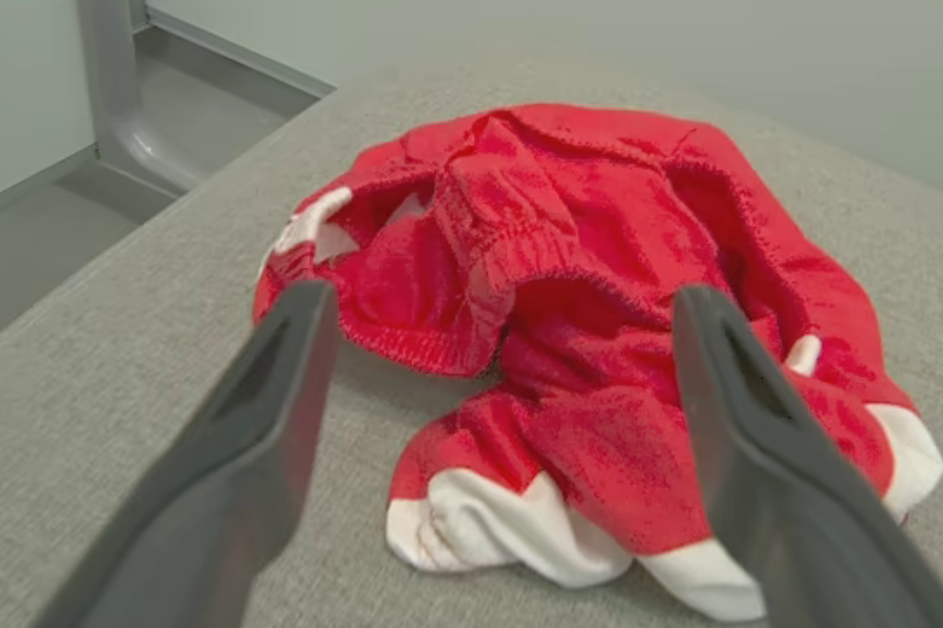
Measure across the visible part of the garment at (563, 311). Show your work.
Physical size ≈ 15.3 cm
Edge pixels: (449, 119), (747, 622)
Size in the image = sqrt((747 - 449)^2 + (622 - 119)^2) = 585 px
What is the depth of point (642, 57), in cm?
72.3
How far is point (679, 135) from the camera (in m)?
0.272
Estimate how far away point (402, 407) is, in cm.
23.6
